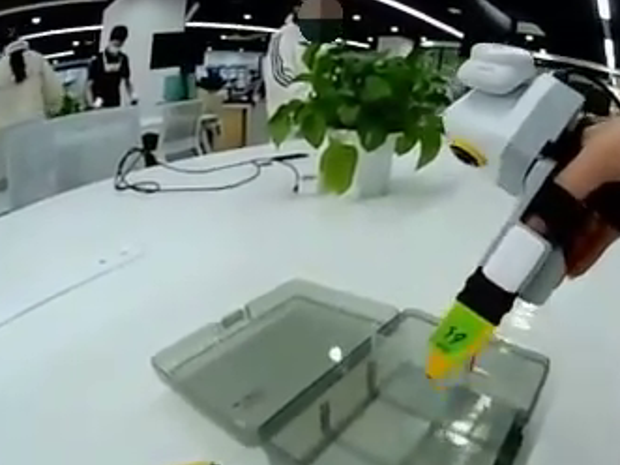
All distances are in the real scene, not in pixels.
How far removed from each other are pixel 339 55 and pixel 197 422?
2.148ft

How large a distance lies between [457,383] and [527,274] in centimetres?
13.5

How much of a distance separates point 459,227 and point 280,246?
28.9cm

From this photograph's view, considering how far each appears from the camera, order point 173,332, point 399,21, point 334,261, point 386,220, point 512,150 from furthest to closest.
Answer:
point 399,21 > point 386,220 > point 334,261 > point 173,332 > point 512,150

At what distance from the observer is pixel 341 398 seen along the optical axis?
235mm

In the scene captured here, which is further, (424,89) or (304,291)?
(424,89)

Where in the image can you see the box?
(330, 351)

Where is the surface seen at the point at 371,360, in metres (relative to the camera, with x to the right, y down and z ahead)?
(0.040, 0.087, 0.256)

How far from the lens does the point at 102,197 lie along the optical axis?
82.1cm

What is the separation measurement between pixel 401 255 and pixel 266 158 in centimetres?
73.1

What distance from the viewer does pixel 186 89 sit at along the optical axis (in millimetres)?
3477

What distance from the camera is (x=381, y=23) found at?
5.137m

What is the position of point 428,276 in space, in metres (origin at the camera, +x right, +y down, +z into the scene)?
(0.136, 0.050, 0.440)

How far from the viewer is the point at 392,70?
64.6cm

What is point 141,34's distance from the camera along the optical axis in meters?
4.427

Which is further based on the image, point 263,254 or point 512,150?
point 263,254

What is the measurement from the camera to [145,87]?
3533mm

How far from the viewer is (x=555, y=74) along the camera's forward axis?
0.612ft
